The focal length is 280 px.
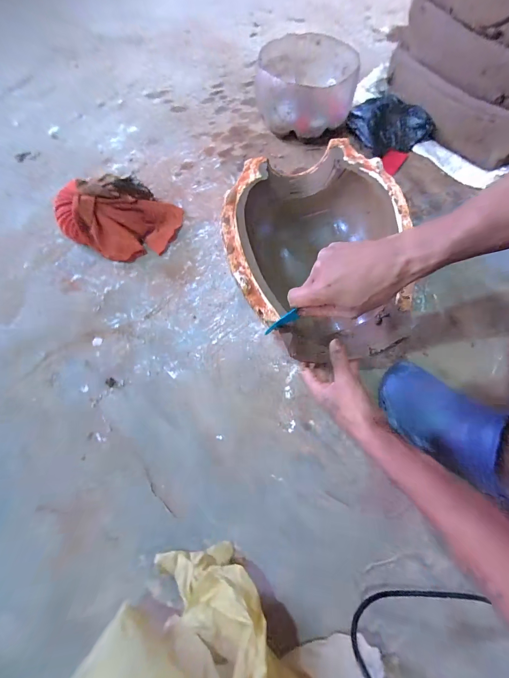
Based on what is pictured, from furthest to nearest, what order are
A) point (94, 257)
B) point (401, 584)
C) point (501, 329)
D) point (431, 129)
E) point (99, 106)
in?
point (99, 106) → point (431, 129) → point (94, 257) → point (501, 329) → point (401, 584)

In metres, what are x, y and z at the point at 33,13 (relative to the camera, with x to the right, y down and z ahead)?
(-0.910, -1.342, 1.138)

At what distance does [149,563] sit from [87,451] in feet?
0.63

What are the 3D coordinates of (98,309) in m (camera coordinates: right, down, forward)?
(-0.311, -0.058, 0.550)

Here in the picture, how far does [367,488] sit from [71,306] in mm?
622

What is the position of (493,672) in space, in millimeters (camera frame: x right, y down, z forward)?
(297, 416, 344)

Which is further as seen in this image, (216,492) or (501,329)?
(501,329)

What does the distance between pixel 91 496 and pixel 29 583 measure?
0.12m

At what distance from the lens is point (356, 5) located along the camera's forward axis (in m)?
1.04

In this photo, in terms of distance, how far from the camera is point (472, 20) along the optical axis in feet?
1.75

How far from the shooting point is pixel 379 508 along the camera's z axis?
1.348ft

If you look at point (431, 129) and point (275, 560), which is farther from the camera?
point (431, 129)

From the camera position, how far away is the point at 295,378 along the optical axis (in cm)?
49.0

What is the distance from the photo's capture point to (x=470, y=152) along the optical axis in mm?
665

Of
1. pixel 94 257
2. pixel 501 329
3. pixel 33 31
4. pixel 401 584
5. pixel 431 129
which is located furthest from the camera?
pixel 33 31

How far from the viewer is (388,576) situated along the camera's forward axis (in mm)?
381

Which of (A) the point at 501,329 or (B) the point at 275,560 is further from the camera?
(A) the point at 501,329

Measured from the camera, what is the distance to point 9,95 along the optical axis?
75.1 cm

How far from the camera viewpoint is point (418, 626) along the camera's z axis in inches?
13.94

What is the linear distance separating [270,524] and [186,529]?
122 mm

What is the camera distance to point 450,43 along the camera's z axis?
1.898 feet

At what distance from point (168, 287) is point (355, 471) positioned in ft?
1.57

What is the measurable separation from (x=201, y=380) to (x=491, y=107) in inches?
32.70
